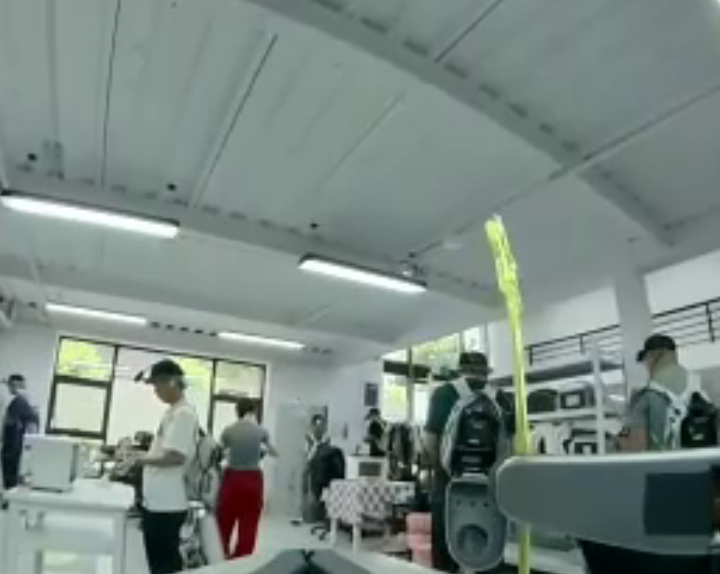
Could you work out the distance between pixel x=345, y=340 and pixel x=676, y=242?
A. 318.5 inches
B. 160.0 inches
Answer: B
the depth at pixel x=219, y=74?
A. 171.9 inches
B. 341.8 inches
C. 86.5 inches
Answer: C
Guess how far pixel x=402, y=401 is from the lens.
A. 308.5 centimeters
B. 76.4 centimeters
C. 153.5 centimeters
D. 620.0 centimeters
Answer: D
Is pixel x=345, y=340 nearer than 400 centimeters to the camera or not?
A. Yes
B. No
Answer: B
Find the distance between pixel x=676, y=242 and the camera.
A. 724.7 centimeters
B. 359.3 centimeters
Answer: B
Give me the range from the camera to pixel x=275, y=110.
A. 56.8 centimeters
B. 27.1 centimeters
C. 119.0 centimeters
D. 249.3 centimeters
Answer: D
